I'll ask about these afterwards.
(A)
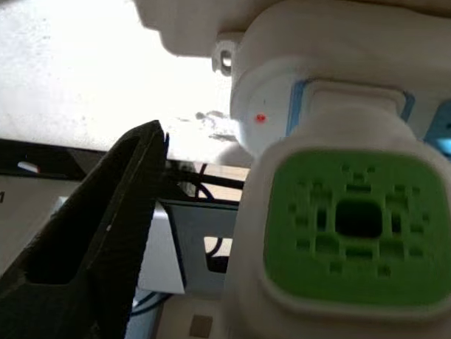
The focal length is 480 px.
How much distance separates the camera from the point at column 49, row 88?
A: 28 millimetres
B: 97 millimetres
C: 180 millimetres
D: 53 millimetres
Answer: C
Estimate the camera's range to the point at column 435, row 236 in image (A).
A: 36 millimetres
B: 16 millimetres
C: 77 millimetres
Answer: C
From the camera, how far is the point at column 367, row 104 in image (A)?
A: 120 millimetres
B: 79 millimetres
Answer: A
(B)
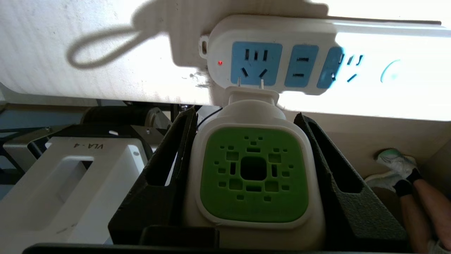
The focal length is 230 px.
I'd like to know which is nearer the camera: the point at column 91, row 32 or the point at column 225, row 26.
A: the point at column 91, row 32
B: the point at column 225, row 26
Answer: B
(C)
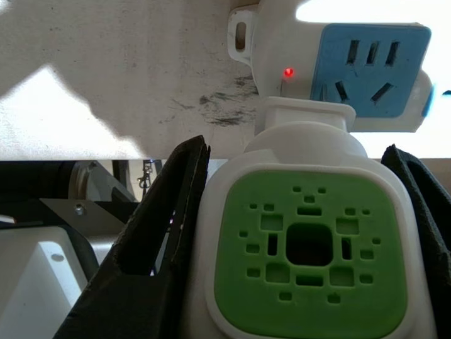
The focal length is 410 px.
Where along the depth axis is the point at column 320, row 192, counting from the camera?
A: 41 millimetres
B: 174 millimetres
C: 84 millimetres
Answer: C
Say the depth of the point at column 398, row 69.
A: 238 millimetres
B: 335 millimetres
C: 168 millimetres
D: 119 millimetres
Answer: D
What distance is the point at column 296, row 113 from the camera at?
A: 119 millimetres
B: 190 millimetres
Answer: A
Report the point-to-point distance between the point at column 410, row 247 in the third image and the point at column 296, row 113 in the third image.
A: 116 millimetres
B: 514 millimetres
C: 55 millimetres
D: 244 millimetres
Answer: C
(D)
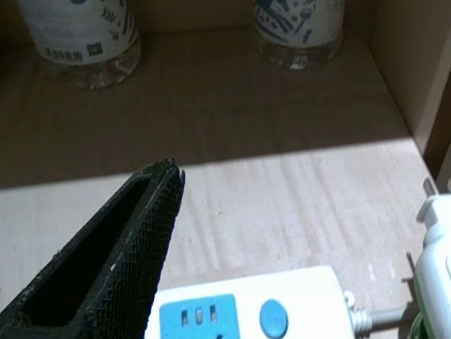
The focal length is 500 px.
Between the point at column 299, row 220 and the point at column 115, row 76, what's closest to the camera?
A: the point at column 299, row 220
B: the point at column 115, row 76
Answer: A
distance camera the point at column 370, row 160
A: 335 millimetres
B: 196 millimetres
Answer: A
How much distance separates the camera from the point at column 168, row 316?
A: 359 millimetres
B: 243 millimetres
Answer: B
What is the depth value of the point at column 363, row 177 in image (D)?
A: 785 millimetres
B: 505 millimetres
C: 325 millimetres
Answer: C
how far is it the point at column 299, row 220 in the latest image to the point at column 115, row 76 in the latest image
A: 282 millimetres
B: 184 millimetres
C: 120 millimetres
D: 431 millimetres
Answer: B
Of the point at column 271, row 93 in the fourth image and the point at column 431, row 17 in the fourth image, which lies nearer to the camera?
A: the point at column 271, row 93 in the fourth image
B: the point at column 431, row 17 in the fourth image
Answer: B
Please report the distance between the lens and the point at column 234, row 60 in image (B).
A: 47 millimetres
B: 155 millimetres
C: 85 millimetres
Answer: B
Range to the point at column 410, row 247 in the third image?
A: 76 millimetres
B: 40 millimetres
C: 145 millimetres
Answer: A
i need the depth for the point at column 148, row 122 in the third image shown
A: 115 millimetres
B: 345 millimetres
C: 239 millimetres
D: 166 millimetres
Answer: D
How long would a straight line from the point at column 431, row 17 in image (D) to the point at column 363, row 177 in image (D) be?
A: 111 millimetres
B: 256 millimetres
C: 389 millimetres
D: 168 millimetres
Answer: A
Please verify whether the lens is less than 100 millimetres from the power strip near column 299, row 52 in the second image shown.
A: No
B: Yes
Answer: A
